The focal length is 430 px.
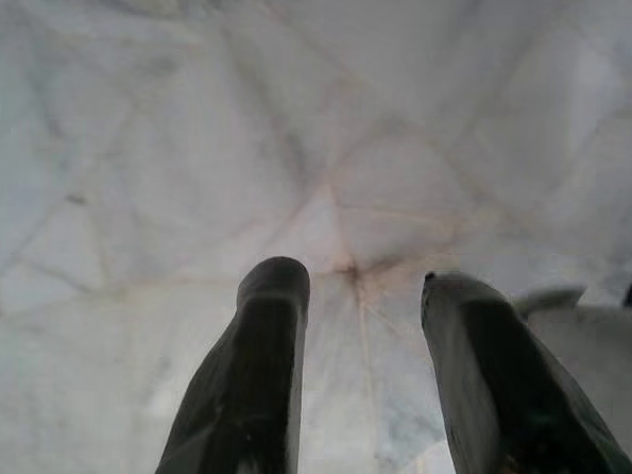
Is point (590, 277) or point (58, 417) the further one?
point (58, 417)

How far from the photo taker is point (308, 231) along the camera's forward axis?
25.97 inches

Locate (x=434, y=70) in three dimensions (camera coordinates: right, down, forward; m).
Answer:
(0.178, -0.249, 0.642)

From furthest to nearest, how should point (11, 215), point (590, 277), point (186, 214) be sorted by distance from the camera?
1. point (11, 215)
2. point (186, 214)
3. point (590, 277)

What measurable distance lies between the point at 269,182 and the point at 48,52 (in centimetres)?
54.2

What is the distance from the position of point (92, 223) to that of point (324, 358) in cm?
44.2

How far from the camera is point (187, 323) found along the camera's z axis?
0.685m

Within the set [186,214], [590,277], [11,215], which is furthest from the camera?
[11,215]

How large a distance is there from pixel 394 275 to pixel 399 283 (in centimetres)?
1.3

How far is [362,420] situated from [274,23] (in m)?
0.623

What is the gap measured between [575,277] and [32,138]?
0.948 meters

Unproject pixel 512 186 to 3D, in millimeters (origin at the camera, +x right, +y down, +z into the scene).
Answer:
(286, -73, 619)

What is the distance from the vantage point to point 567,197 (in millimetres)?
610

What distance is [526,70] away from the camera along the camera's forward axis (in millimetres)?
625

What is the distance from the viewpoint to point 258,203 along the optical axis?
0.674 meters

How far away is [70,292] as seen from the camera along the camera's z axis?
72.4 centimetres

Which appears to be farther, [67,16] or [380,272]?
[67,16]

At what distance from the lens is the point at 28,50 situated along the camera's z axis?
33.50 inches

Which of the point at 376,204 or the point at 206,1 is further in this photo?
the point at 206,1

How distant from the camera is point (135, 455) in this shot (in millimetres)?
692

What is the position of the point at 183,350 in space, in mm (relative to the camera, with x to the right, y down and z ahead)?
(-209, 179, 685)

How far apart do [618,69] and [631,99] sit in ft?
0.155

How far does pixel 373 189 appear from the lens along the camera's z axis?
647mm
